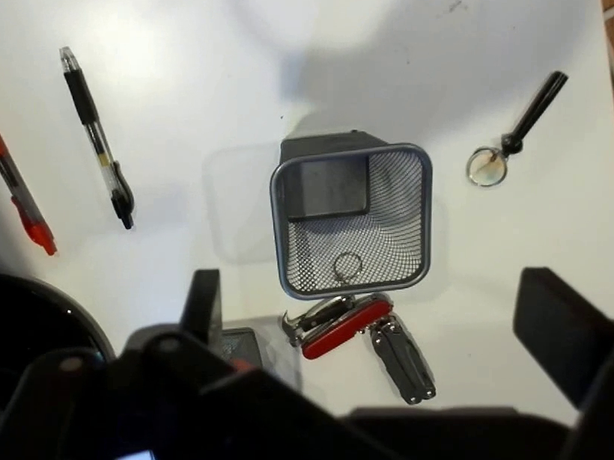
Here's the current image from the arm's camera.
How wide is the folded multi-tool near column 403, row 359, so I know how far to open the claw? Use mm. Somewhere near 36 mm.
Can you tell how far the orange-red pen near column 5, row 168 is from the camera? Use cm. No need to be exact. Its depth is about 42 cm.
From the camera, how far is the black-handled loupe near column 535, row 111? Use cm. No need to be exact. It's 42 cm away.
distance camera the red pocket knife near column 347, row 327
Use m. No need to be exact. Depth: 0.48 m.
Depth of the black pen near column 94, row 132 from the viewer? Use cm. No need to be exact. Around 41 cm.
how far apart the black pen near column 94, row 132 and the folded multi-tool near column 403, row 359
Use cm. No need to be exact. About 33 cm, straight-line.
